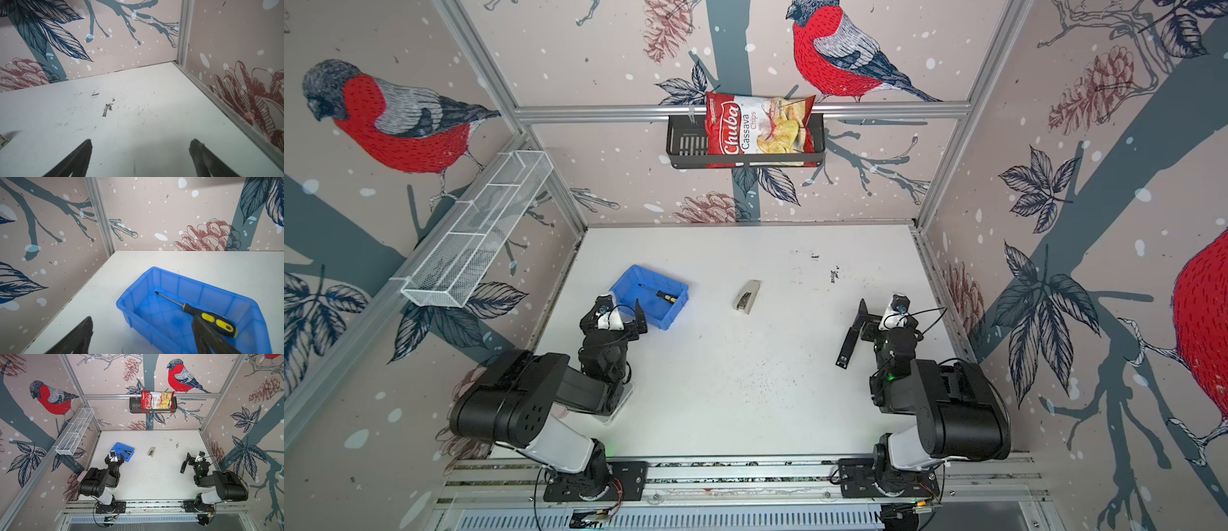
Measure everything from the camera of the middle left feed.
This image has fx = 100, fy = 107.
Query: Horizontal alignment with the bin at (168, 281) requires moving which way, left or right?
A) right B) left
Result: A
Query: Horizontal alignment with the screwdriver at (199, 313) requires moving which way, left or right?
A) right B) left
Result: A
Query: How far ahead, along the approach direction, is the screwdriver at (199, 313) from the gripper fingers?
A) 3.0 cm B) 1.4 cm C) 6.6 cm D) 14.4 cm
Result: C
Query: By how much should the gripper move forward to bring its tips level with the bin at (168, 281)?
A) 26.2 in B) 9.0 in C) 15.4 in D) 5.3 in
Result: D
